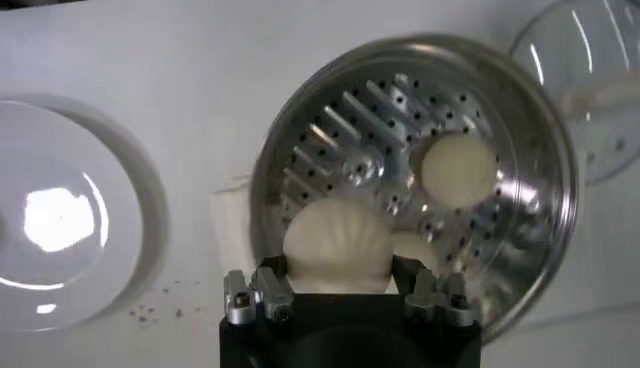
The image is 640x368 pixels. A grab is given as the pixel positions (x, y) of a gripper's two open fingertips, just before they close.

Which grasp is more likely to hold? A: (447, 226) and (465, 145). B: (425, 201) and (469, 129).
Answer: B

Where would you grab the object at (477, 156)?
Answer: [[439, 209], [468, 127]]

